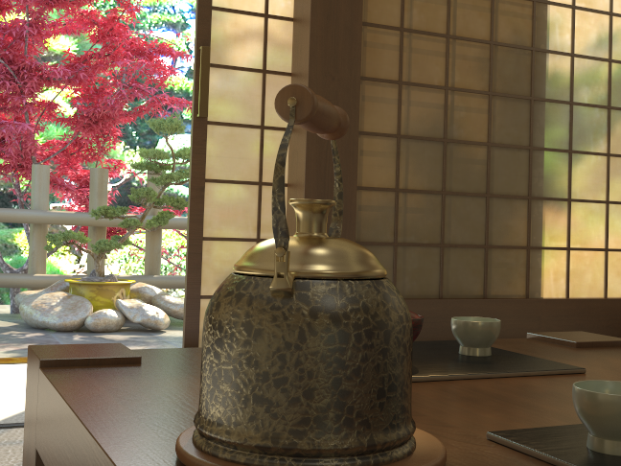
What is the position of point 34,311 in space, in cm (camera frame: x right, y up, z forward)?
(-161, -45, 500)

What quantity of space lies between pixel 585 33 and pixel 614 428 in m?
4.04

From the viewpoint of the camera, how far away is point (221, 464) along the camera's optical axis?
62 centimetres

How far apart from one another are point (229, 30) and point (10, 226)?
248 inches

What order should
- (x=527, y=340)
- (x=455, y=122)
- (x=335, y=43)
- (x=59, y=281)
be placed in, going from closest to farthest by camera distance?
(x=527, y=340) → (x=335, y=43) → (x=455, y=122) → (x=59, y=281)

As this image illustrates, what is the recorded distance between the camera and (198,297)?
143 inches

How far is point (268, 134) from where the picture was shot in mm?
3773

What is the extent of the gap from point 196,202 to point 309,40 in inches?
33.3

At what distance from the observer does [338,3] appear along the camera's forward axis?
12.1ft

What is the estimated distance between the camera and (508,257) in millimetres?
4191

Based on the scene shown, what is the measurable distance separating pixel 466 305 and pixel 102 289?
2374 mm

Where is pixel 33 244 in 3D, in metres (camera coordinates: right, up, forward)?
(-1.90, -0.07, 5.84)

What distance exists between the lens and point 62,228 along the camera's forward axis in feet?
31.0

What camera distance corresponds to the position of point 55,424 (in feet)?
3.10

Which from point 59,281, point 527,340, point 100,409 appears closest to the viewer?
point 100,409

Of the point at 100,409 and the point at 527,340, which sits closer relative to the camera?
the point at 100,409

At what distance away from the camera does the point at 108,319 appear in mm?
4923

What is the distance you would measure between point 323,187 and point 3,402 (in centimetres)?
166

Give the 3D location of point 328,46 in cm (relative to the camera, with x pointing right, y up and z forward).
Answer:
(8, 81, 366)

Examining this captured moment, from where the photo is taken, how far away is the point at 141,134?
9.75 meters

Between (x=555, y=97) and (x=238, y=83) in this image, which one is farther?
(x=555, y=97)

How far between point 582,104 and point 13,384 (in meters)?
3.08

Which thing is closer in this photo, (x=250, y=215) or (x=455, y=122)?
(x=250, y=215)
